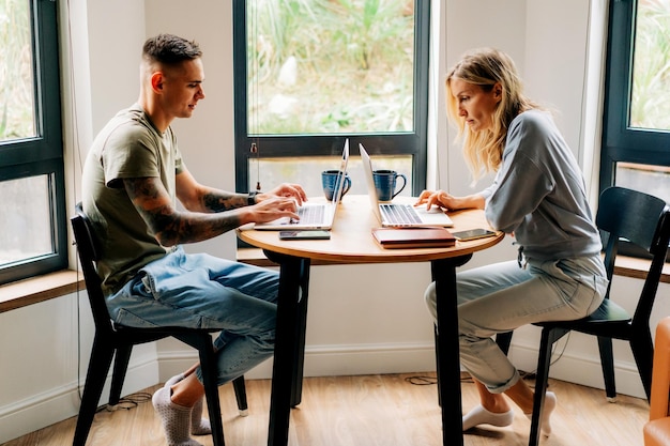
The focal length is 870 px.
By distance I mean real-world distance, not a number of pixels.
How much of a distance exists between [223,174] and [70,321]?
2.46 feet

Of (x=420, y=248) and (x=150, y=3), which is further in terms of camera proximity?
(x=150, y=3)

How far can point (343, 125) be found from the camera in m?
3.45

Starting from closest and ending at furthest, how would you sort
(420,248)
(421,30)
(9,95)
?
(420,248) < (9,95) < (421,30)

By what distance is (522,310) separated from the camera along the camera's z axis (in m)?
2.55

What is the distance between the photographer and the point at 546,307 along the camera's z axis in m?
2.55

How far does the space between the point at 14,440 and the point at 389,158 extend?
172cm

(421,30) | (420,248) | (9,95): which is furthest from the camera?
(421,30)

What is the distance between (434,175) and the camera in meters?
3.37

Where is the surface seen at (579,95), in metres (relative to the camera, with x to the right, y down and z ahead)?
(0.91, -0.47, 3.22)

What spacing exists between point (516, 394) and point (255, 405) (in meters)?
0.95

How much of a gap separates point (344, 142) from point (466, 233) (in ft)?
3.46

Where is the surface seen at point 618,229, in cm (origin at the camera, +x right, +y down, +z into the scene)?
(91, 2, 279)

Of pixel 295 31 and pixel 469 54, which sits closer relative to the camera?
pixel 469 54

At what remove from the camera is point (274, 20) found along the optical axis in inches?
130

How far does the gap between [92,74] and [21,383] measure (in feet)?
3.47

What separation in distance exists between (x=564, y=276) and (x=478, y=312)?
0.27m

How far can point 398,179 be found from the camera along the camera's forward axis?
3.34m

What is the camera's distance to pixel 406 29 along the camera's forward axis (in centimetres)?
341

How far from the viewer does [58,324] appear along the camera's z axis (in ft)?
9.65

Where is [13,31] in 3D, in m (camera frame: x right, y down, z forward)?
(-1.06, -0.63, 2.85)

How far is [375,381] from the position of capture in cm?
335

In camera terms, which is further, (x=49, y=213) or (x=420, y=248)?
(x=49, y=213)
